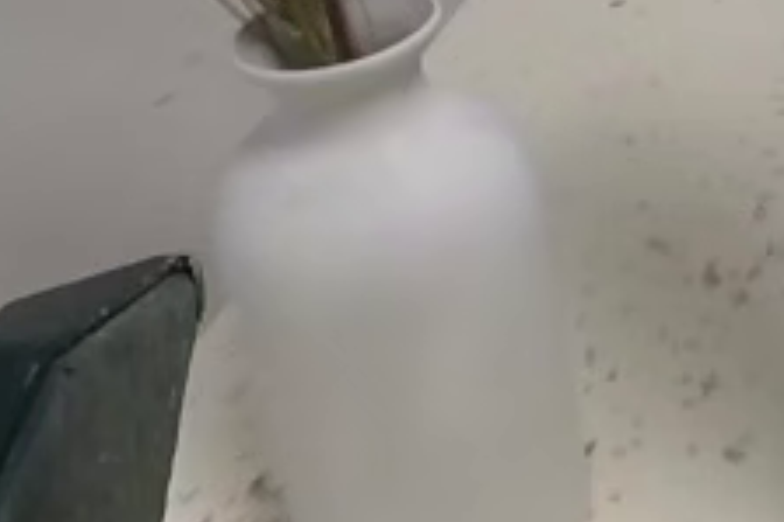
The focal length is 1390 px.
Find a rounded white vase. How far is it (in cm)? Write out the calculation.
Location: (379, 236)
Edges: (241, 345), (549, 263)
Size in the image = √((549 - 241)² + (345 - 263)²) = 319 px
Actual size ≈ 7.1 cm
Distance = focal length · actual size / size in the image = 1390 · 7.1 / 319 = 30.9 cm
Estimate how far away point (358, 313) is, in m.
0.28
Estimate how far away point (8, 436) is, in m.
0.07
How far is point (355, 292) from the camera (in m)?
0.28
